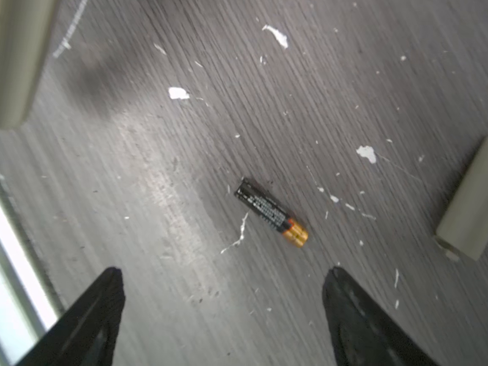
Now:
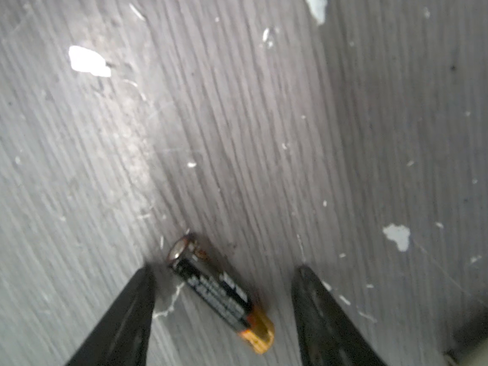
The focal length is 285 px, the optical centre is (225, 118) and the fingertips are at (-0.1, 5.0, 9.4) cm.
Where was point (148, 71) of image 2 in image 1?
[207, 91]
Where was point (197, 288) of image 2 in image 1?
[253, 204]
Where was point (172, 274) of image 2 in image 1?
[237, 205]
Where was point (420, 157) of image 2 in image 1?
[361, 101]
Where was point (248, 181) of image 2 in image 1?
[270, 138]
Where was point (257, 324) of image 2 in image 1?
[295, 225]
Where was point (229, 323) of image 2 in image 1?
[277, 225]
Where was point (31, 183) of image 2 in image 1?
[154, 167]
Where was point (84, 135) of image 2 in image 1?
[179, 133]
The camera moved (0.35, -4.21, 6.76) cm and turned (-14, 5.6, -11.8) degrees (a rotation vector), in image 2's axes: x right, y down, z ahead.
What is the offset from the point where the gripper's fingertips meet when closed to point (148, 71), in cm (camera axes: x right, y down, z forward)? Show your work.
In image 1: (207, 91)
Lens distortion: small
Without the rotation = (207, 91) rotated by (14, -5.6, 11.8) degrees = (191, 11)
Disparity in y = 11 - 71 = -60 px
Pixels from centre = 11 - 118 = -107 px
Depth = (focal length * move down - pixels from centre * move ahead) / disparity = (285 * (-4.21) - (-107) * 6.76) / (-60) = (-1199.85 - (-723.32)) / (-60) = -476.53 / (-60) = 7.9 cm
Right of the camera = (x - centre x) * depth / focal length = (148 - 225) * 7.9 / 285 = -2.1 cm
Down from the camera = (y - centre y) * depth / focal length = (71 - 118) * 7.9 / 285 = -1.3 cm
From the fingertips = (right, down, depth) - fingertips = (-2.1, -1.3, 7.9) - (-0.1, 5.0, 9.4) = (-2.0, -6.3, -1.5) cm
Between the fingers? no
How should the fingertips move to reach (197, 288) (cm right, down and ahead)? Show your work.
In image 1: (253, 204)
Lens distortion: small
Without the rotation = (253, 204) rotated by (14, -5.6, 11.8) degrees = (214, 133)
Disparity in y = 133 - 288 = -155 px
Pixels from centre = 133 - 118 = 15 px
Depth = (focal length * move down - pixels from centre * move ahead) / disparity = (285 * (-4.21) - 15 * 6.76) / (-155) = (-1199.85 - 101.4) / (-155) = -1301.25 / (-155) = 8.4 cm
Right of the camera: about -0.8 cm
Down from the camera: about 4.7 cm
From the fingertips = (right, down, depth) - fingertips = (-0.8, 4.7, 8.4) - (-0.1, 5.0, 9.4) = (-0.7, -0.3, -1.0) cm
Between the fingers? yes
